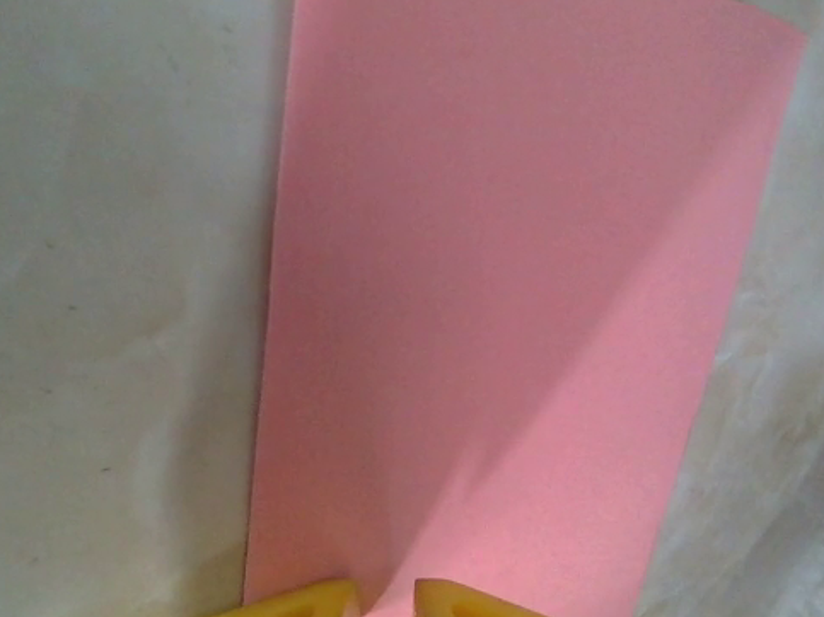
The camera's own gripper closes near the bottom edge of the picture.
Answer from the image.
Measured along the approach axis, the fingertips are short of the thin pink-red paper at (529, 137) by 2 centimetres.
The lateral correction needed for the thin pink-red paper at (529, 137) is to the right.
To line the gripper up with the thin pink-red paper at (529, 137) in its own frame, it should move 2 centimetres to the right and 6 centimetres up.
